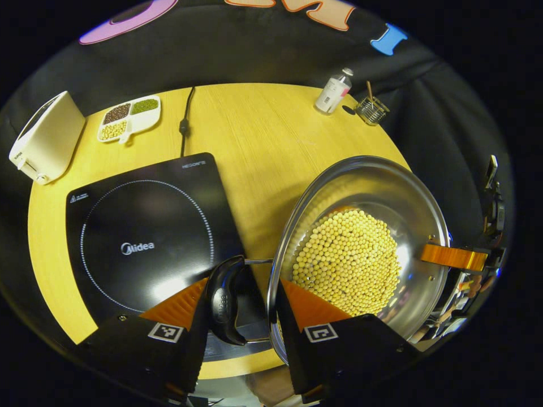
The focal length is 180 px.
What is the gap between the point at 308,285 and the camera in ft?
0.62

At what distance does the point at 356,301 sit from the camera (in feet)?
0.63

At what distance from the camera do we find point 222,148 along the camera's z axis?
316 millimetres

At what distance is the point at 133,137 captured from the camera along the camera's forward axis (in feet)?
0.88

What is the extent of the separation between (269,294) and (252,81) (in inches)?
22.86

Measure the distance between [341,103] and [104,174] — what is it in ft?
2.38

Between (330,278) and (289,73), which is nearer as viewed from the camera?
(330,278)

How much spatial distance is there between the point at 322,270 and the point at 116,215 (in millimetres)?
280

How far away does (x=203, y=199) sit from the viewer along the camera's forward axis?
224mm

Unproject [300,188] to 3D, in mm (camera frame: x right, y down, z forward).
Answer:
(53, -31, 327)

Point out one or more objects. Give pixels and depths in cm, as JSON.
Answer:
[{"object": "table", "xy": [256, 130], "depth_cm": 35.4}, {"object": "pot", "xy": [363, 249], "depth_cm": 22.3}, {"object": "induction cooktop", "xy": [149, 237], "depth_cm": 18.2}]

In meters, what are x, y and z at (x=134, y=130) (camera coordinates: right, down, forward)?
(-0.276, -0.176, 0.265)

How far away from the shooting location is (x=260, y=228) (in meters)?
0.28

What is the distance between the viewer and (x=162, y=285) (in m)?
0.17

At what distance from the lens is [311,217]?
0.652ft

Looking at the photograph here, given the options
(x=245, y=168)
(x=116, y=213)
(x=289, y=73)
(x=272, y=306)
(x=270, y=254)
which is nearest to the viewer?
(x=272, y=306)

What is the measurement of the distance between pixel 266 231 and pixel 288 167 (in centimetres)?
14.5
